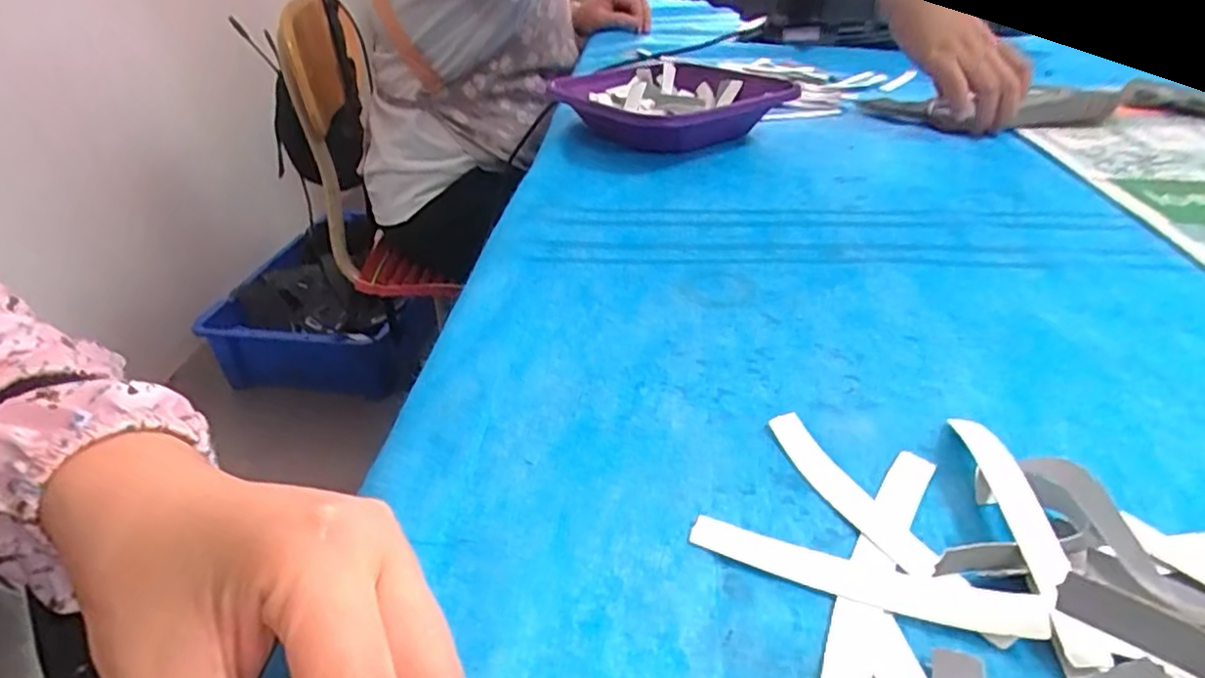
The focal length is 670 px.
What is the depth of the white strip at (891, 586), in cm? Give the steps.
Opposite edges: (688, 537), (1050, 625)
Actual size ≈ 11.6 cm
Size in the image = √((1050 - 688)² + (625 - 537)²) = 373 px
Depth = focal length · actual size / size in the image = 670 · 11.6 / 373 = 20.8 cm
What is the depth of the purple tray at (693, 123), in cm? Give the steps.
Opposite edges: (550, 93), (801, 93)
Actual size ≈ 19.3 cm
Size in the image = 801 - 550 = 251 px
Depth = focal length · actual size / size in the image = 670 · 19.3 / 251 = 51.5 cm
